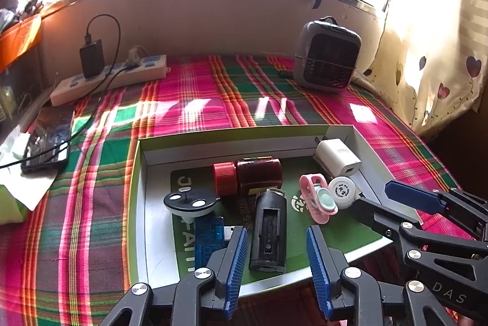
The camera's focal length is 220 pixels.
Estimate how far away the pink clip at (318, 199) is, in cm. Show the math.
Real span: about 4.8 cm
Endpoints: (308, 174), (327, 221)
Span in the image = sqrt((327 - 308)^2 + (221 - 174)^2) = 51 px
Depth = focal length * real span / span in the image = 220 * 4.8 / 51 = 20.7 cm
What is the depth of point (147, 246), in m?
0.14
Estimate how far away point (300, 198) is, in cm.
20.5
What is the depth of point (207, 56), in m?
0.42
